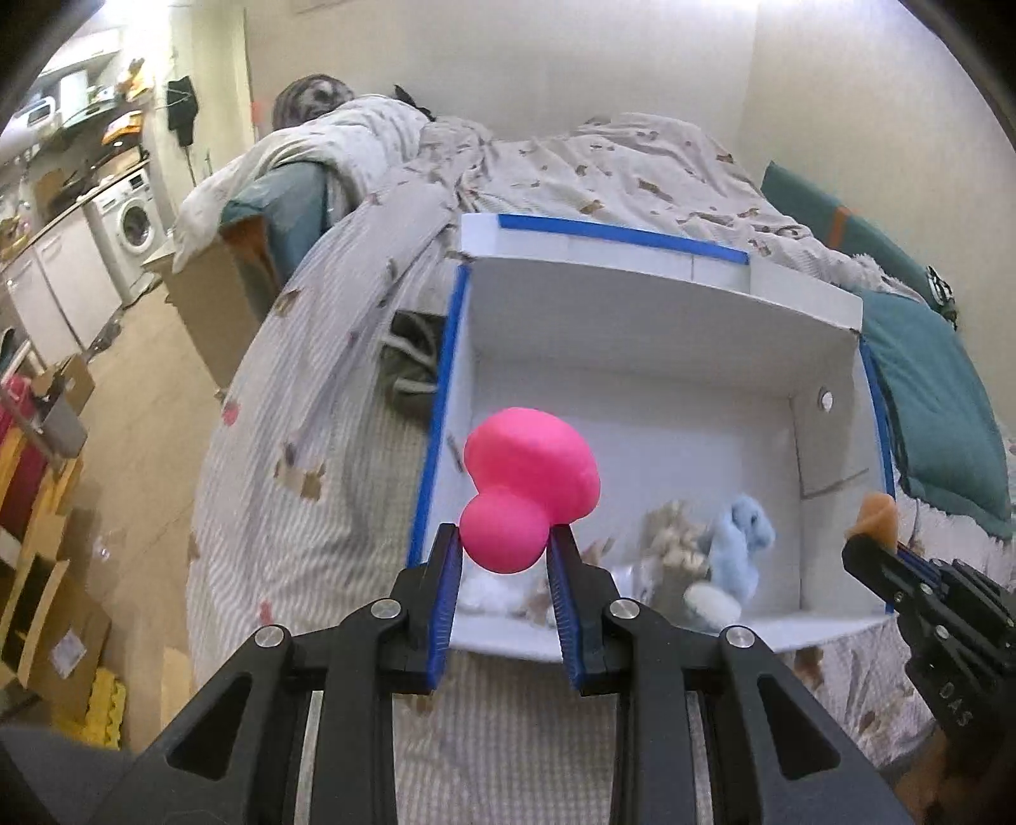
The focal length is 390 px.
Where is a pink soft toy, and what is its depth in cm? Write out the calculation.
Location: (534, 474)
Opposite edges: (461, 535), (576, 431)
Apparent size = √((576 - 461)² + (535 - 431)²) = 155 px
Physical size ≈ 4.6 cm
Depth = focal length · physical size / apparent size = 390 · 4.6 / 155 = 11.6 cm
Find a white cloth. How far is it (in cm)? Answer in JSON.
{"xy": [365, 130], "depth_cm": 61.6}
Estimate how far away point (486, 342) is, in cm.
32.5
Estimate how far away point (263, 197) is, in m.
0.34
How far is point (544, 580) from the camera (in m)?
0.28
